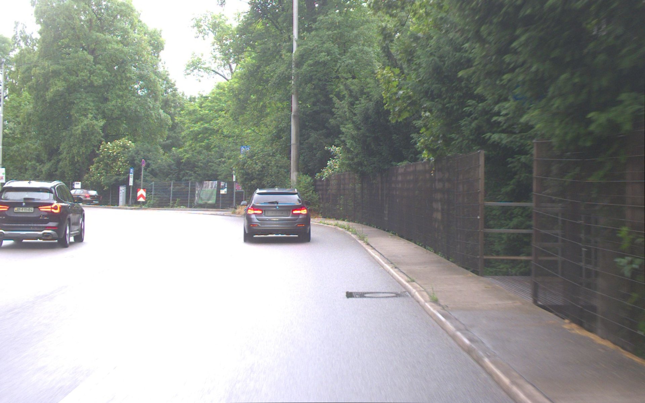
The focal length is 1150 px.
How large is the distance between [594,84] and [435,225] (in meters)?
15.5

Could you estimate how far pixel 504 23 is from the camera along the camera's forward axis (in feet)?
36.2

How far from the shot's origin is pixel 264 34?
62.0m

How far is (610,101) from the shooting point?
32.3ft

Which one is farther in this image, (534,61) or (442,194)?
(442,194)

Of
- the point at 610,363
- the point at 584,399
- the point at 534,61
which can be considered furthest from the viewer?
the point at 534,61

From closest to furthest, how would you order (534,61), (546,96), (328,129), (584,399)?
(584,399), (534,61), (546,96), (328,129)

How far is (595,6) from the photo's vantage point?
30.7ft

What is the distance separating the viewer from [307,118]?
175ft

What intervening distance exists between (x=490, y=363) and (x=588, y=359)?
0.79 m

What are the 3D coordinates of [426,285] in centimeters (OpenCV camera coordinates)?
(151, 124, 1638)

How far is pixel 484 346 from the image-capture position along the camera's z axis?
33.7 ft

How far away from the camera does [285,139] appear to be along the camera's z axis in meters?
58.5

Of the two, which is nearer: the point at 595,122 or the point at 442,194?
the point at 595,122

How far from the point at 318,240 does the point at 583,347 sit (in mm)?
20170

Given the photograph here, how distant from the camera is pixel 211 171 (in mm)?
79924

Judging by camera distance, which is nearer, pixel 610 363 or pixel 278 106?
pixel 610 363

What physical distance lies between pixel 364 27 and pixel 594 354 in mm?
47134

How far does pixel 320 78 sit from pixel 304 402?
164 feet

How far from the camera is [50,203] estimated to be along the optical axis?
26960mm

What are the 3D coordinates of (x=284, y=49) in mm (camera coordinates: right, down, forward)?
(-1810, -7339, 57469)

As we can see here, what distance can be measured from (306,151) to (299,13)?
834cm

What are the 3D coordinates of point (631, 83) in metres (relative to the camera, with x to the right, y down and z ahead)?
(2.64, -0.96, 9.74)
